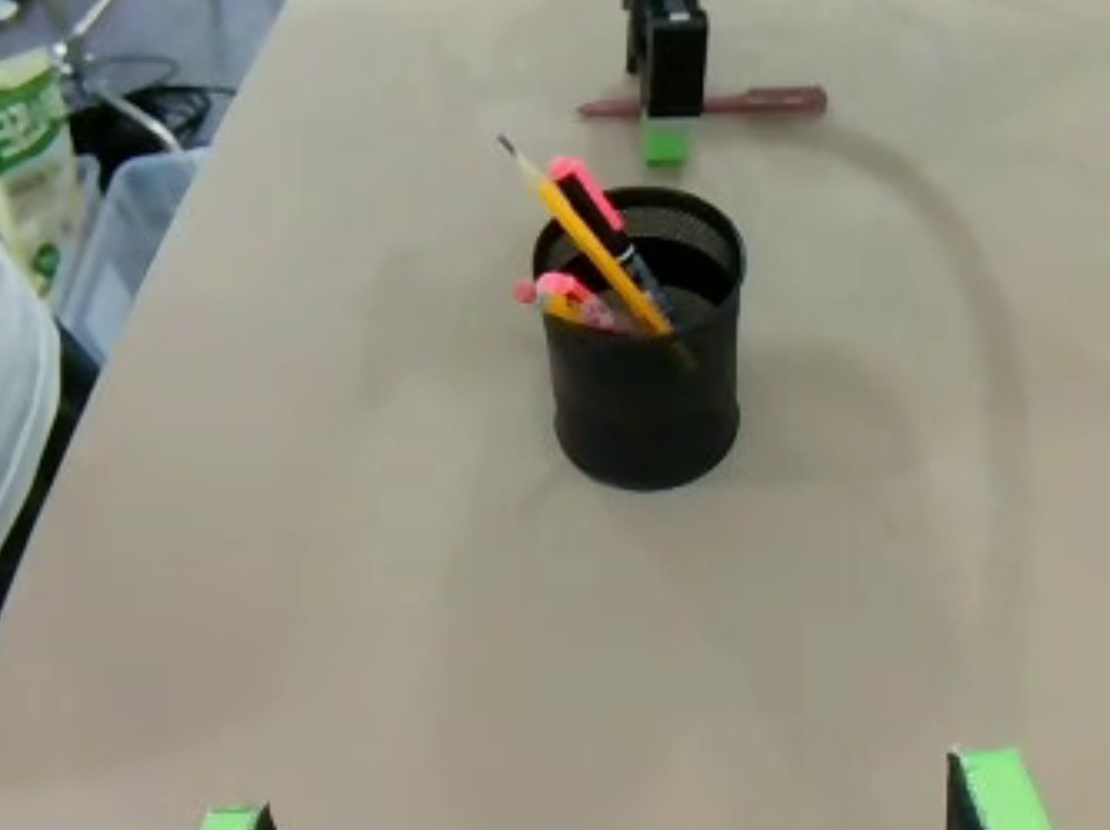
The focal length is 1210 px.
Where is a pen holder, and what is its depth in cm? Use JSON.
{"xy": [648, 415], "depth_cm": 47.6}
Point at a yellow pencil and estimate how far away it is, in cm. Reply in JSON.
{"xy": [635, 298], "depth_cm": 44.9}
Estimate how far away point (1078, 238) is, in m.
0.588
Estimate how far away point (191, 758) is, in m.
0.461
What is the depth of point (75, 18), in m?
2.568
